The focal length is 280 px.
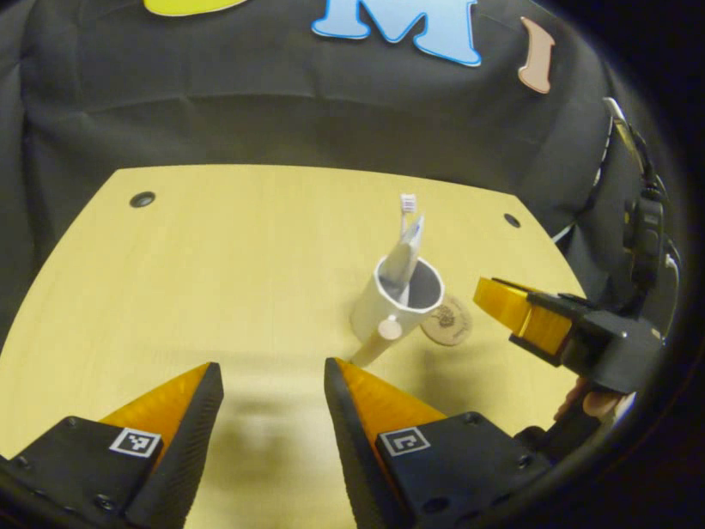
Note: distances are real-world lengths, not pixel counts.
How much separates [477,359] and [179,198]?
0.61 meters

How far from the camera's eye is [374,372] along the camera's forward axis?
302 millimetres

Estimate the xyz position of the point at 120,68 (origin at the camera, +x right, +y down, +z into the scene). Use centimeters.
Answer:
(-50.0, -54.8, 29.6)

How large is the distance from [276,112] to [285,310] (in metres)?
0.51

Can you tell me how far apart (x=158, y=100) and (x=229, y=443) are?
2.522 ft

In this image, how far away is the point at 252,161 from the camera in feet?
1.97

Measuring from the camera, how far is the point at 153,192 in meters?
0.42

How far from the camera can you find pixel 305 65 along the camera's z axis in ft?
1.49

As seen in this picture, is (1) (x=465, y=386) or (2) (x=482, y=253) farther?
(2) (x=482, y=253)

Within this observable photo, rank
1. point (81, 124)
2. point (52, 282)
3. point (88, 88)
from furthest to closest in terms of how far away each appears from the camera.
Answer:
point (81, 124) > point (88, 88) > point (52, 282)

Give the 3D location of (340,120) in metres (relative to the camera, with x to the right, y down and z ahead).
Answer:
(-0.007, -0.389, 0.575)

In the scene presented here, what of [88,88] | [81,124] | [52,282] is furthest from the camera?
[81,124]

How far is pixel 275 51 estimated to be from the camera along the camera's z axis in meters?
0.41

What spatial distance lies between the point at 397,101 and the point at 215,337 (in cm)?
67.5

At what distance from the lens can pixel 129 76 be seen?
0.33 meters

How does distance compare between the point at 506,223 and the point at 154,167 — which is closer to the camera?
the point at 154,167

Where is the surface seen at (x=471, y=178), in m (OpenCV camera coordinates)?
(0.389, -0.288, 0.761)

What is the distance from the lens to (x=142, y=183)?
44.0 centimetres

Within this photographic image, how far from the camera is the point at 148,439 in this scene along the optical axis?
0.05 metres

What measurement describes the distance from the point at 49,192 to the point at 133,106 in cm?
45.4

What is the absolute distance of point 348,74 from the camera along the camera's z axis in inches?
19.22

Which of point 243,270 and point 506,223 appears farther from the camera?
point 506,223

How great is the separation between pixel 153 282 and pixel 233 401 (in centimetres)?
21.5
